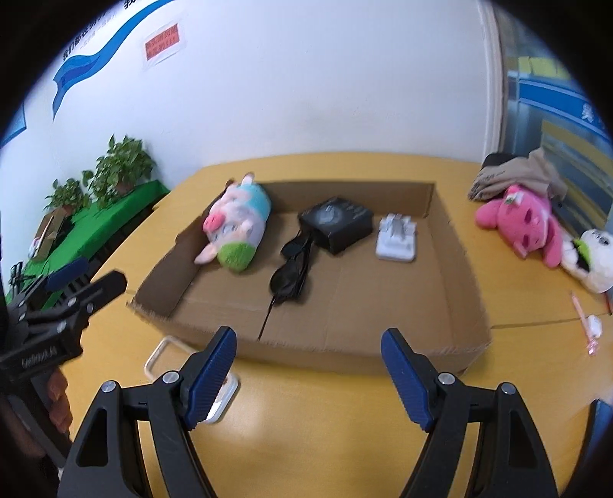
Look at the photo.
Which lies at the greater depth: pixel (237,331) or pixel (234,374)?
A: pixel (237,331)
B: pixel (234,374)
A: pixel (237,331)
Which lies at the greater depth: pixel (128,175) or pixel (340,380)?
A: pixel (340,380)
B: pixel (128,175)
B: pixel (128,175)
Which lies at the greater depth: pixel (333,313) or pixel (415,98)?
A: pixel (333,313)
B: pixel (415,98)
B: pixel (415,98)
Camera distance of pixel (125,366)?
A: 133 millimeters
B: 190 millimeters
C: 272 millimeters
C: 272 millimeters
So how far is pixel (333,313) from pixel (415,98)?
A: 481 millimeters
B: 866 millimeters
B: 866 millimeters
